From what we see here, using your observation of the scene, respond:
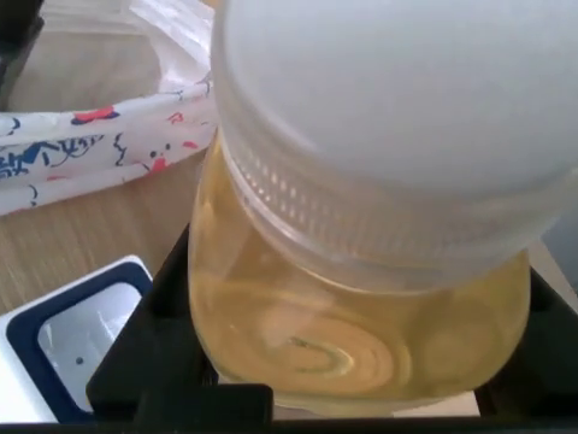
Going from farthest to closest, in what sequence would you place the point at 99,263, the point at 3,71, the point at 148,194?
the point at 148,194, the point at 99,263, the point at 3,71

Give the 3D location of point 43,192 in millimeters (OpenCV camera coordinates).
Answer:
(-198, -20, 321)

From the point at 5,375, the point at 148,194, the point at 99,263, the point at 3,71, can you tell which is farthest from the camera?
the point at 148,194

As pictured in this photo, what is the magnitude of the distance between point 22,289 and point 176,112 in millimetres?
180

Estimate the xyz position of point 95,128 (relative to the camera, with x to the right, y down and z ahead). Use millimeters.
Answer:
(-145, -66, 297)

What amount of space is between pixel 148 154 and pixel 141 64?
103mm

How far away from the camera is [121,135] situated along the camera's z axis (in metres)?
0.325

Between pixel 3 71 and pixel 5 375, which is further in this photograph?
pixel 3 71

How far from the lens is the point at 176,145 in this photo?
0.399m

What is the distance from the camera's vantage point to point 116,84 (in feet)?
1.332

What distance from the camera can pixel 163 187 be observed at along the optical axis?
42.4cm

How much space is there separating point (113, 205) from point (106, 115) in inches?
4.20

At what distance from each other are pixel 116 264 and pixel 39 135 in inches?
4.02

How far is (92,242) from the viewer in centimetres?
33.7

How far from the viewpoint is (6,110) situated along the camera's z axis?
0.315 metres

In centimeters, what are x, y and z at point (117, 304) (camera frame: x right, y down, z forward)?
(-11.2, 5.7, 26.0)

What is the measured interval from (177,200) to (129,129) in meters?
0.120

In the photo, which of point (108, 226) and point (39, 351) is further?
point (108, 226)

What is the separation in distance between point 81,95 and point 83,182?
8.8 cm

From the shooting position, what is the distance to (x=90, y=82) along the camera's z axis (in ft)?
1.253

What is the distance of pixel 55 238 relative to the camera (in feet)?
1.038

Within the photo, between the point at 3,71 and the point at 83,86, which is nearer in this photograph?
the point at 3,71

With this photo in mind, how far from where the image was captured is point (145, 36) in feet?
1.255
